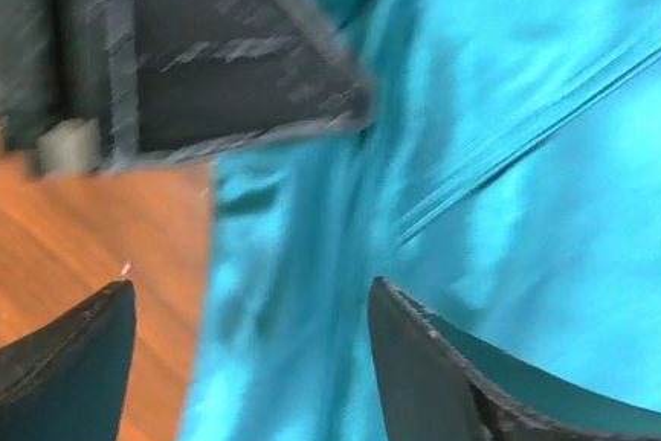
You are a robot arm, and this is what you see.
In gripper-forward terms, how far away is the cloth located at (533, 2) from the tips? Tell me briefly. To be level with the cloth located at (533, 2), the gripper must still advance 0.069 metres.
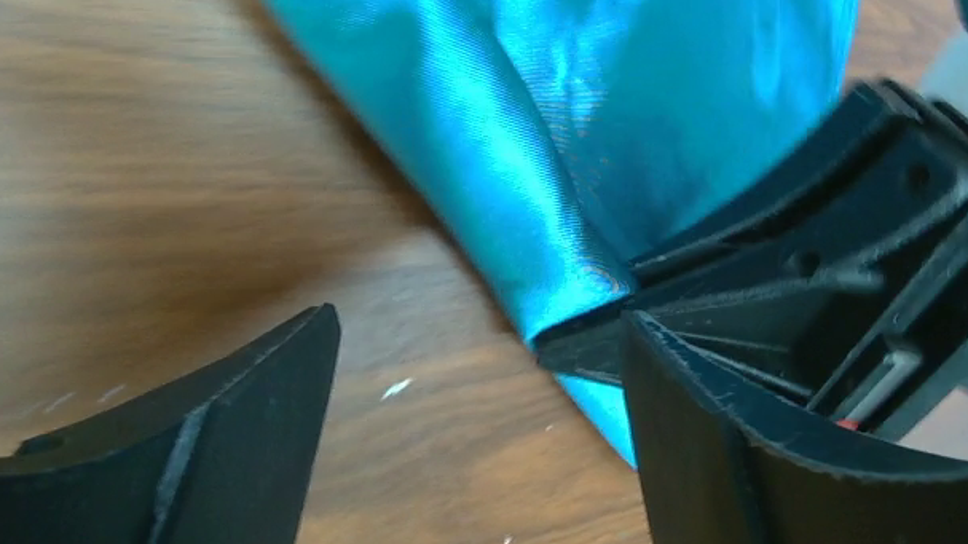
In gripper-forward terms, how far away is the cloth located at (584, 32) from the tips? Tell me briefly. To be level with the cloth located at (584, 32), the gripper must still advance 0.088 metres.
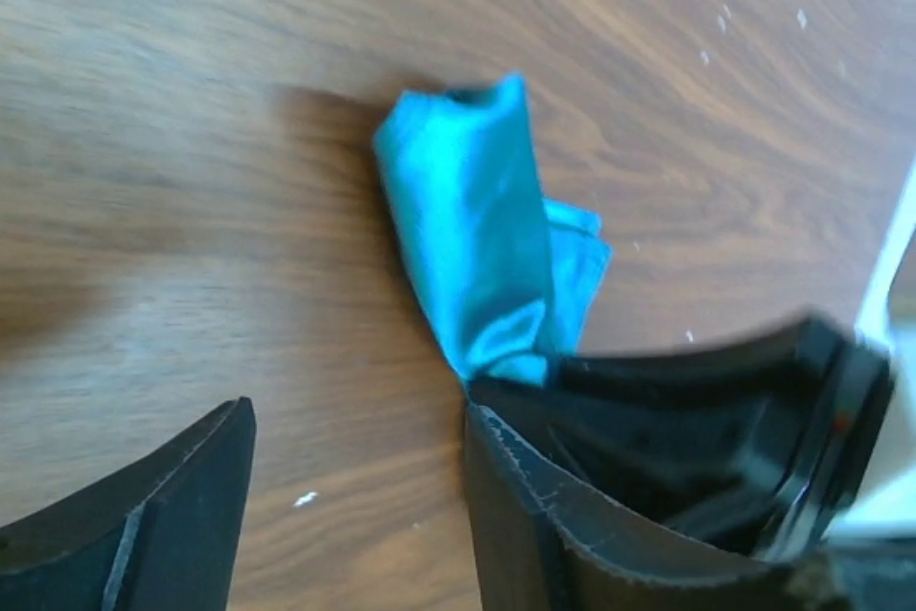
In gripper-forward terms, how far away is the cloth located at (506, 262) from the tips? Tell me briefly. To be level with the cloth located at (506, 262), the gripper must still advance 0.078 metres.
